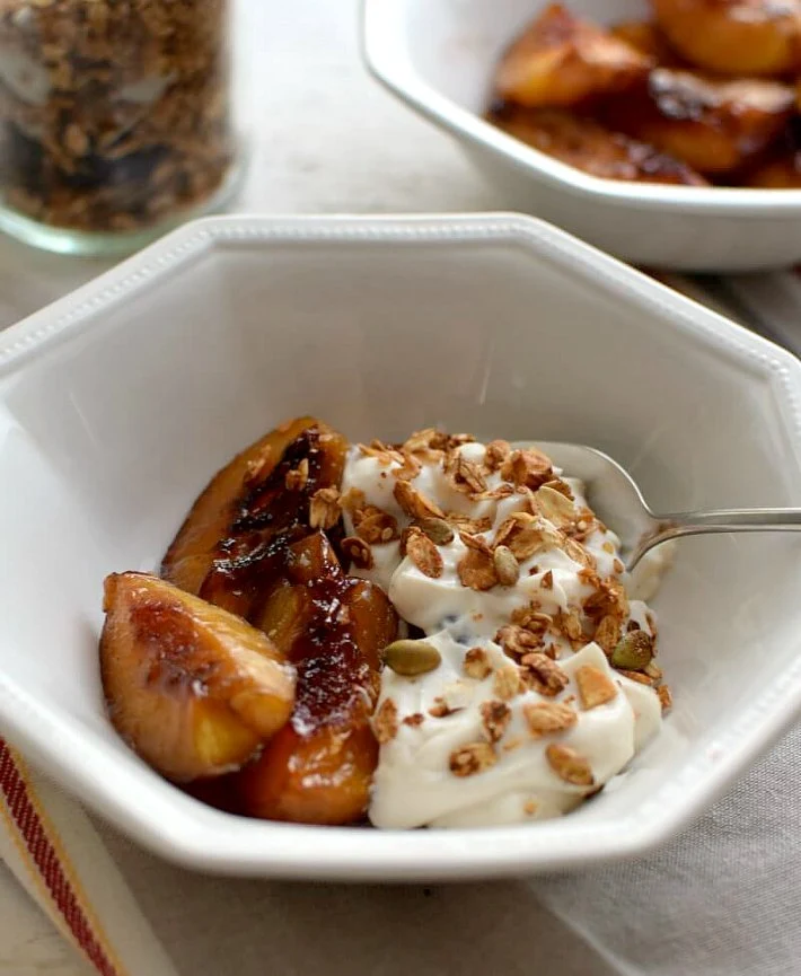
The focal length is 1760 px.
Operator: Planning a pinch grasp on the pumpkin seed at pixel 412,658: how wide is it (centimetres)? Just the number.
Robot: 0.7
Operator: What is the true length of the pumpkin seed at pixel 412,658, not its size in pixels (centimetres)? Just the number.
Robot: 1.2
